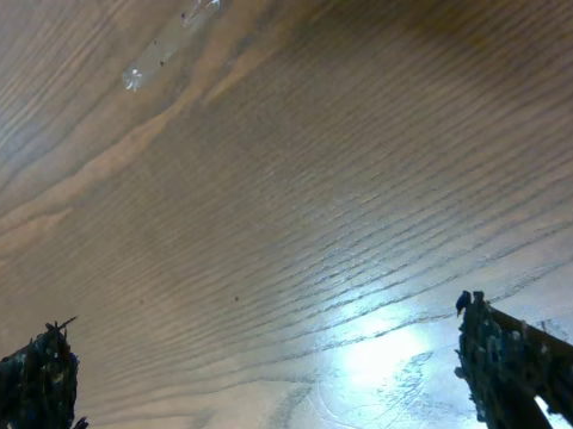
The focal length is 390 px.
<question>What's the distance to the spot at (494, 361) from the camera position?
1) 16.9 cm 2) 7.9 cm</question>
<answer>2</answer>
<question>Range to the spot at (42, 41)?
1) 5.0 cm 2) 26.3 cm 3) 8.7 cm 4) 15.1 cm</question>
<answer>2</answer>
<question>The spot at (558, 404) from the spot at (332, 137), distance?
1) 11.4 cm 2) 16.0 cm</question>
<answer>2</answer>
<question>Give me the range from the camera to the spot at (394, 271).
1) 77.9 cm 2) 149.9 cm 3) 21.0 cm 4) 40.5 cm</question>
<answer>3</answer>
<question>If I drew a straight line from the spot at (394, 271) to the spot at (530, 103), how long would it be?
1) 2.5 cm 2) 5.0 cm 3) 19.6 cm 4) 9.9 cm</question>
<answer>4</answer>
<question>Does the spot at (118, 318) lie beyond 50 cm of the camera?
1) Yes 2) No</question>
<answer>2</answer>
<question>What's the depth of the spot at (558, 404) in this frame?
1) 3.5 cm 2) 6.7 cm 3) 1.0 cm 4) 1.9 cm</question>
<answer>2</answer>
